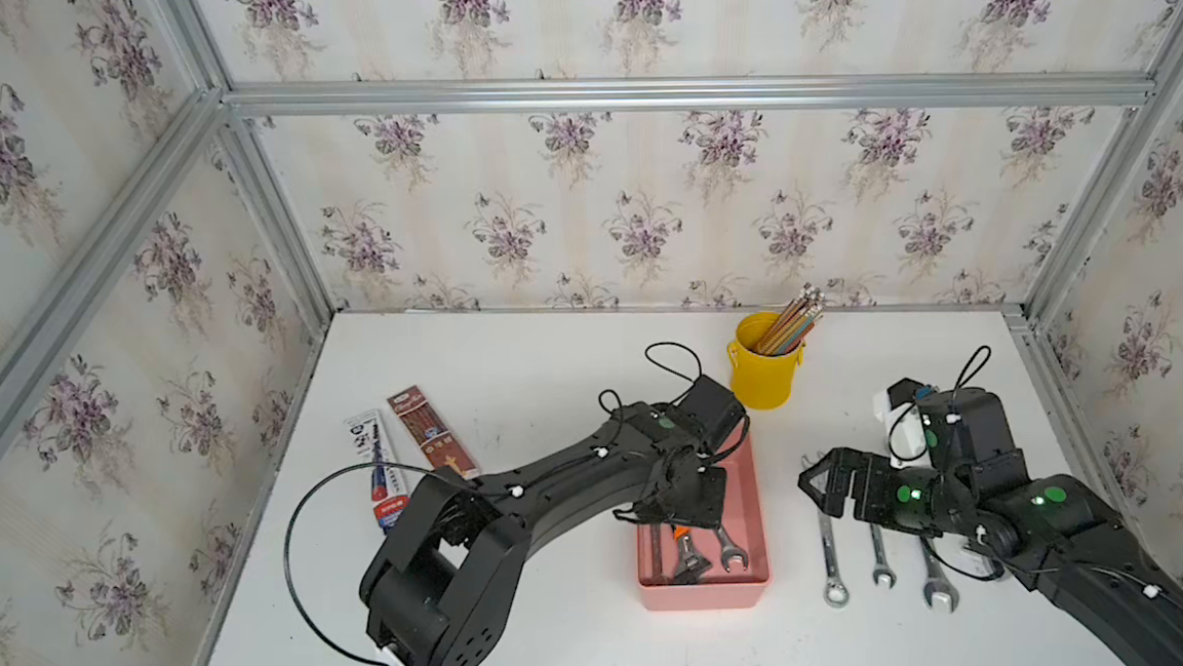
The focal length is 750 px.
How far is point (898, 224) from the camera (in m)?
1.16
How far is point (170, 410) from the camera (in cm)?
89.1
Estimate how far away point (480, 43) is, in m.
0.94
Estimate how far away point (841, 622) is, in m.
0.91
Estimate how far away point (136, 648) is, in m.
0.83
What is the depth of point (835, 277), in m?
1.24
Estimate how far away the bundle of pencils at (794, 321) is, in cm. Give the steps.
True size ≈ 11.3 cm
Edge pixels: (772, 356), (816, 286)
Size in pixels = √((816 − 772)² + (356 − 286)²) = 83 px
Depth = focal length × true size / size in pixels = 750 × 11.3 / 83 = 102.1 cm
